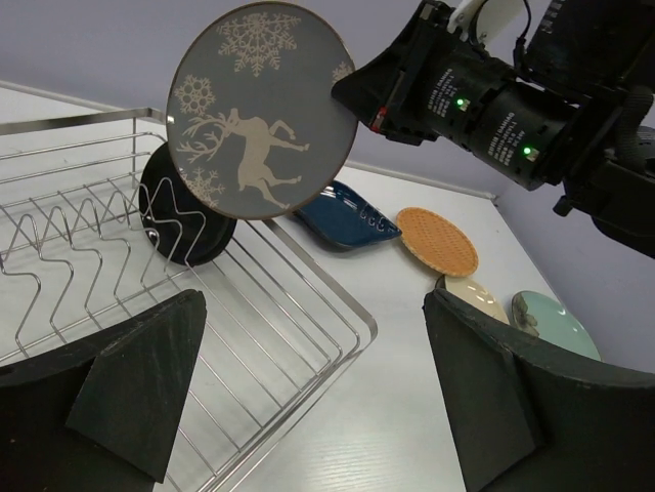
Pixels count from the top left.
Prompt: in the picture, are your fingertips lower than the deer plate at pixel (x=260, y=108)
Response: Yes.

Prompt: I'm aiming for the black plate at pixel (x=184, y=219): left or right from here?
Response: left

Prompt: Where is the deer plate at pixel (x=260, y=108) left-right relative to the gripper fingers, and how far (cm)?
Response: About 6.3 cm to the left, I think.

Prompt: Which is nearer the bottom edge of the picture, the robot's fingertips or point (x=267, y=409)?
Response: Point (x=267, y=409) is nearer the bottom of the picture than the robot's fingertips.

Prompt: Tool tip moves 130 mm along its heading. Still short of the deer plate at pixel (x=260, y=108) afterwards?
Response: yes

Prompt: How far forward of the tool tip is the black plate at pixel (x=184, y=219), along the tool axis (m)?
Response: Roughly 0.239 m.

